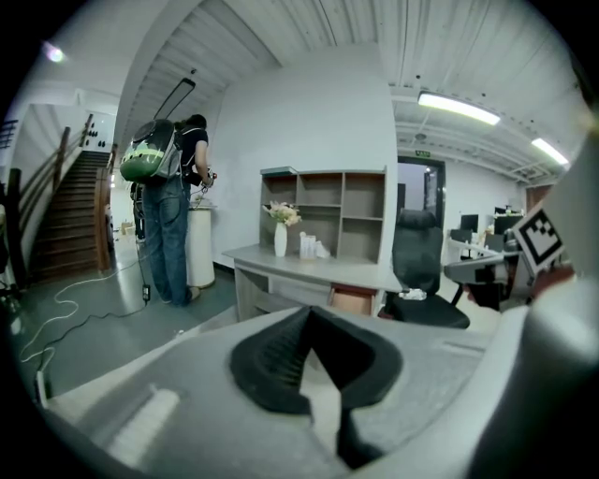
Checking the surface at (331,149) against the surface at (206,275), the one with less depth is the surface at (331,149).
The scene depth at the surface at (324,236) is 1.015 m.
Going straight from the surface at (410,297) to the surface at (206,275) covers 1.686 m.
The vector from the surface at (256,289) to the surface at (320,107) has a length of 1.549 m.
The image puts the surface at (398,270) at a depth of 0.982 m.
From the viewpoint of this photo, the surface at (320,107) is 0.888 m away.
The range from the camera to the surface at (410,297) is 0.841 m.
